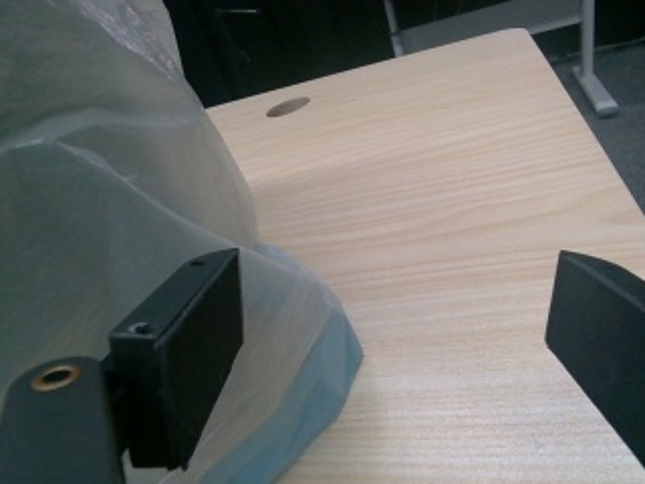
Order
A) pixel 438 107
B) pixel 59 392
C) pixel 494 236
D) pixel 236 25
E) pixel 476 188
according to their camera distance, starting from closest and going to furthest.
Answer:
1. pixel 59 392
2. pixel 494 236
3. pixel 476 188
4. pixel 438 107
5. pixel 236 25

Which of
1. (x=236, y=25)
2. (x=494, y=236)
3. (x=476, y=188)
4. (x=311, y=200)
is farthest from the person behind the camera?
(x=236, y=25)

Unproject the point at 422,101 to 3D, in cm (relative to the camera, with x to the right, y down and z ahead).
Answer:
(8.4, -11.7, 36.1)

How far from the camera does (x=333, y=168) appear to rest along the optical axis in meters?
0.314

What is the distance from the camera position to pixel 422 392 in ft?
0.488

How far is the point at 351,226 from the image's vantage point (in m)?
0.246

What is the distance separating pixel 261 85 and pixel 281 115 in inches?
56.23

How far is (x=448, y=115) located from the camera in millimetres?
322

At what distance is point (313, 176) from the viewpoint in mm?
315

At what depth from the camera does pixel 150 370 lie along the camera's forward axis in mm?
65

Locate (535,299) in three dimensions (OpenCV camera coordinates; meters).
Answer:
(0.082, 0.022, 0.163)

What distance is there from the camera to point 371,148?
320 mm

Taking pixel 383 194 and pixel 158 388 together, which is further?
pixel 383 194

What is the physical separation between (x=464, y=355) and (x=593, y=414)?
0.044 m

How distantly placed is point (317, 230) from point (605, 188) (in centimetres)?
15.0

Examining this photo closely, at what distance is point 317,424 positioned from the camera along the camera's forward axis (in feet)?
0.494

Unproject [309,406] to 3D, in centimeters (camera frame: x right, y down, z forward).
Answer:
(-0.4, 5.6, 15.1)

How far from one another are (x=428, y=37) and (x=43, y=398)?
2081 millimetres

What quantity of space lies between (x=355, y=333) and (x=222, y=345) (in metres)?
0.103

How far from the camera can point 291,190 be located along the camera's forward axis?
309 millimetres

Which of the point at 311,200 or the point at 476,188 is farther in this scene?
the point at 311,200

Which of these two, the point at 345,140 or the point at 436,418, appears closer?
the point at 436,418

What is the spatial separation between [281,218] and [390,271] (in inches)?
3.92
